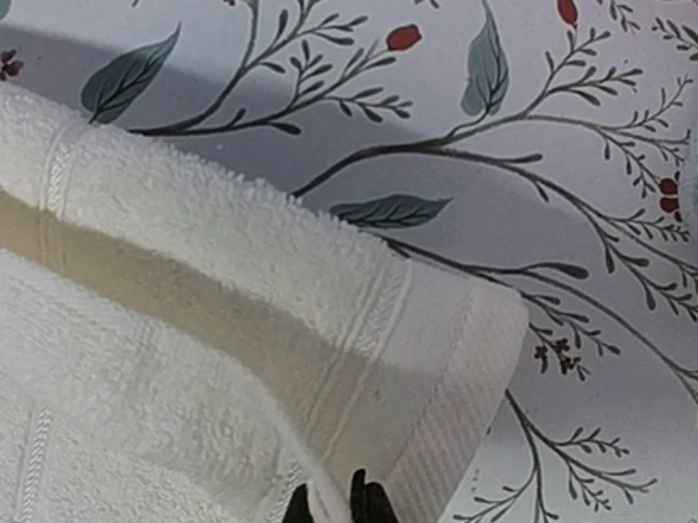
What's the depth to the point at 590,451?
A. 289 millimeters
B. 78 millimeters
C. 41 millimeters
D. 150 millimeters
D. 150 millimeters
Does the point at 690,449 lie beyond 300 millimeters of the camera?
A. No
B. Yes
A. No
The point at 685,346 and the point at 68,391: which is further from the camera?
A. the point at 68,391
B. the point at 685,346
B. the point at 685,346
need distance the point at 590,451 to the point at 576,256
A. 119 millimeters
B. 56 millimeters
B. 56 millimeters
